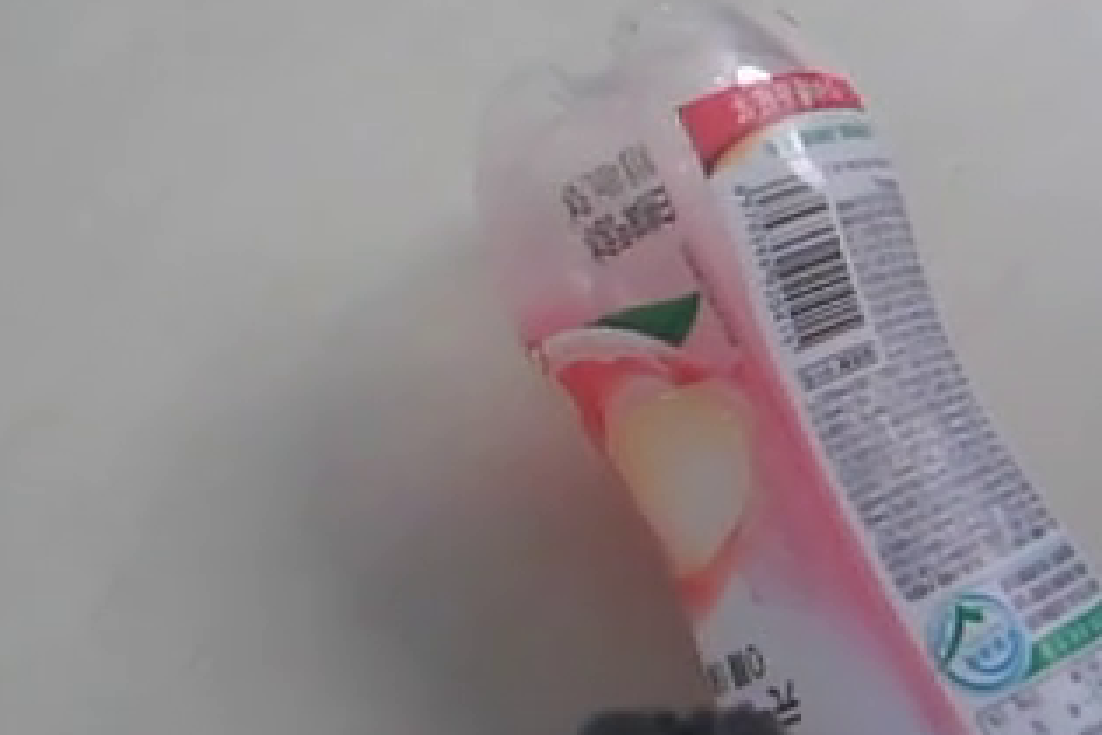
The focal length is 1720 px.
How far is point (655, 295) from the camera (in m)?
0.244
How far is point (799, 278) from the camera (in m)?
0.244
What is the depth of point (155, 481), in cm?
28.0
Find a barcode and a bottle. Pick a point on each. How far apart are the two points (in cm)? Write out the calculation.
Barcode: pixel (795, 222), depth ≈ 24.5 cm
Bottle: pixel (694, 211), depth ≈ 24.3 cm
Gap in the image plane ≈ 1.5 cm
Depth gap = 24.5 - 24.3 = 0.2 cm
Straight-line distance = sqrt(gap in the image plane^2 + depth gap^2) = sqrt(1.5^2 + 0.2^2) = 1.5 cm
